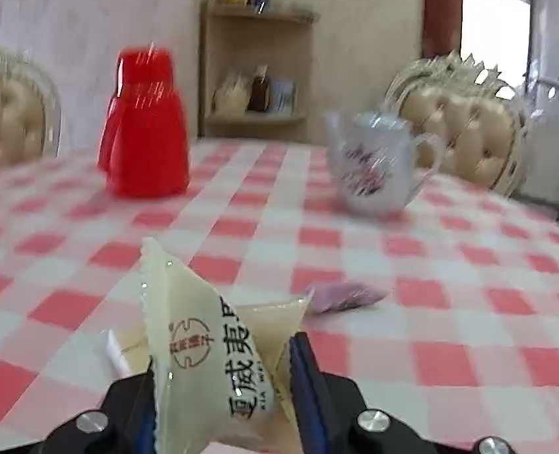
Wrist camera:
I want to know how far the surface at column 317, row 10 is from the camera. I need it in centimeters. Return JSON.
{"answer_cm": 136.9}
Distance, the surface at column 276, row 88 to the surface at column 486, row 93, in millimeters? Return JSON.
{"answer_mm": 736}
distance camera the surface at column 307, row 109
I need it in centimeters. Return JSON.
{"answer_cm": 150.0}
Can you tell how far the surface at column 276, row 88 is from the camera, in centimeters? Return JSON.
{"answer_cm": 136.1}
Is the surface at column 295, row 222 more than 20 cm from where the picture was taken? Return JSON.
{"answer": true}
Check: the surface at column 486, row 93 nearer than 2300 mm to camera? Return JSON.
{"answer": true}
